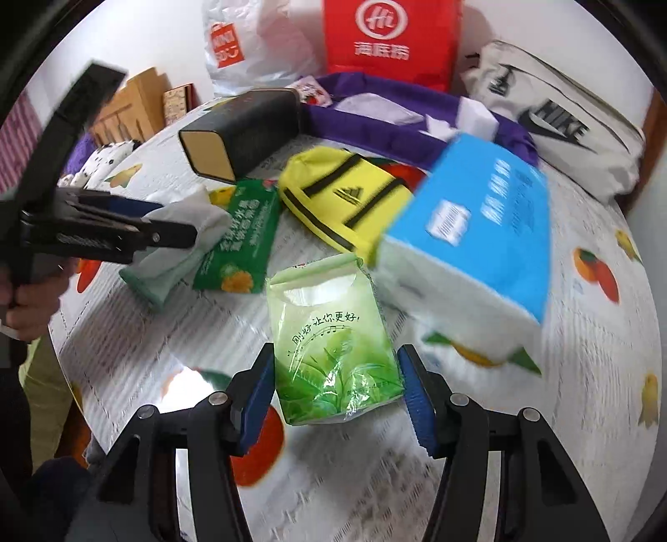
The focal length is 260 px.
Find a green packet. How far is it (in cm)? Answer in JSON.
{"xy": [337, 367], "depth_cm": 10.3}
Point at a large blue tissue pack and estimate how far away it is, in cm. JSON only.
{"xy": [464, 258], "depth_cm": 10.1}
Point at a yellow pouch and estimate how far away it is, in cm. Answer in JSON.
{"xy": [344, 198], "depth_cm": 18.4}
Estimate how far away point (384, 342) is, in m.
0.108
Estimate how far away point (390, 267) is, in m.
0.124
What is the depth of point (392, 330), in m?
0.143
